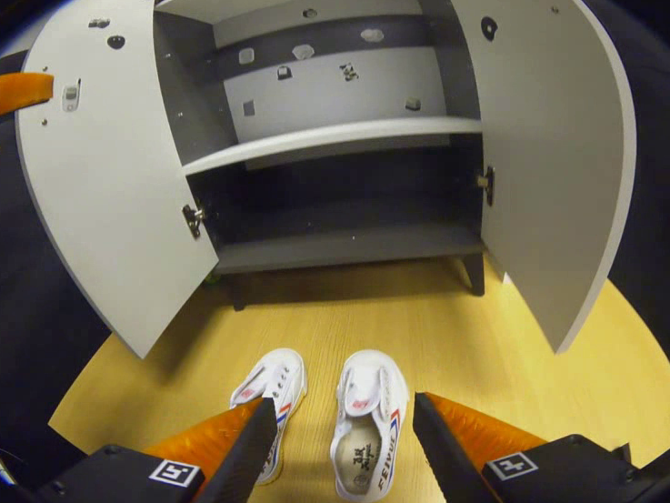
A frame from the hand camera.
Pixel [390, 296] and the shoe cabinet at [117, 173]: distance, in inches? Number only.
20
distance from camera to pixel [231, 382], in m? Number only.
0.41
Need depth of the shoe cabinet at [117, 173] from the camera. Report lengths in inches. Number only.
11
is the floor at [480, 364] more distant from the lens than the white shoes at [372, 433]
Yes.
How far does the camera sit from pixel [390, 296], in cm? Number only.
54
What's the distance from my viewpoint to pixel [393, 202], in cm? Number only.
63
